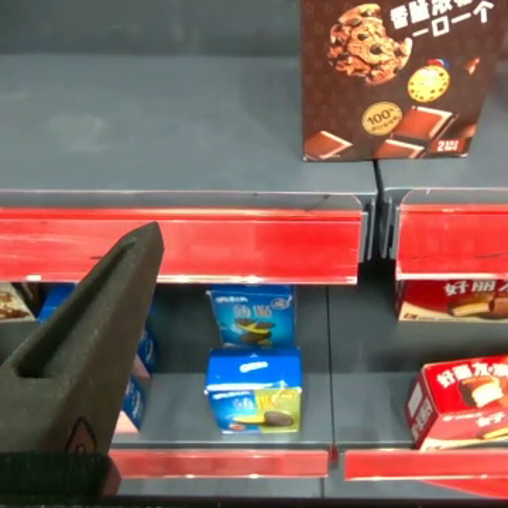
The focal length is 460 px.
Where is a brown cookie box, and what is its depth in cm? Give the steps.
Position in the image: (398, 55)
Opposite edges: (304, 80), (491, 80)
Apparent span = 491 - 304 = 187 px
Physical span ~ 8.4 cm
Distance = focal length * physical span / apparent span = 460 * 8.4 / 187 = 20.7 cm
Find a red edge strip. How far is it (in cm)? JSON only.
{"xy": [140, 463], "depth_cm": 50.6}
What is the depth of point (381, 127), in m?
0.224
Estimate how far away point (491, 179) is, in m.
0.228
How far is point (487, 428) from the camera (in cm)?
46.7
